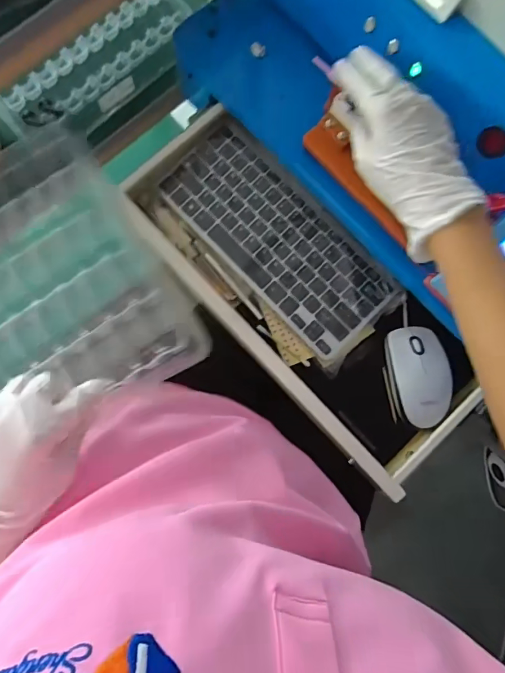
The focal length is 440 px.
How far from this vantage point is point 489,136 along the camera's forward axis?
0.39 meters

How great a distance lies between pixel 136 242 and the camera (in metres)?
0.39

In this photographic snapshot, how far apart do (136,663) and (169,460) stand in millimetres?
190

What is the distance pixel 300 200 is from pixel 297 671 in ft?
1.41

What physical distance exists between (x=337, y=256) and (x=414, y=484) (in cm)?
51.4

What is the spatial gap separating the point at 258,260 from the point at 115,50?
320 millimetres

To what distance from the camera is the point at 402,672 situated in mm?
188

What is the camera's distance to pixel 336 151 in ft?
1.40

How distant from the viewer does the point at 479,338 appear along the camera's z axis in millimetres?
317

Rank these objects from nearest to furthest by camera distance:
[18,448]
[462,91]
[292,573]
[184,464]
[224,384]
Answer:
1. [292,573]
2. [18,448]
3. [184,464]
4. [462,91]
5. [224,384]

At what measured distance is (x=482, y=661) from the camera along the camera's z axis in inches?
8.78

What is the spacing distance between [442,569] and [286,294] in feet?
1.89

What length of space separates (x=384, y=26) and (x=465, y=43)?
0.240ft

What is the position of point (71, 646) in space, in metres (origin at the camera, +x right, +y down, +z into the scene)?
(-0.062, 0.106, 0.149)

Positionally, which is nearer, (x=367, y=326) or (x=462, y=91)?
(x=462, y=91)

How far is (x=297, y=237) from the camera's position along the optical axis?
48.9cm

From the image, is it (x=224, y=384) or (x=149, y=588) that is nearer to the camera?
(x=149, y=588)

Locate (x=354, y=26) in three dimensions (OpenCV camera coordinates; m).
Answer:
(0.097, -0.292, 0.412)

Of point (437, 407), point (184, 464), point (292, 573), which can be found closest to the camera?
point (292, 573)

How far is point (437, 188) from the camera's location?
1.037 feet

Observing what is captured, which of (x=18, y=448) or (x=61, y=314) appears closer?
(x=18, y=448)

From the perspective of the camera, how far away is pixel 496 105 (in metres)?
0.38

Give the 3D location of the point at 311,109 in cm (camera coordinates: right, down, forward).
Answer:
(6.3, -24.1, 46.3)
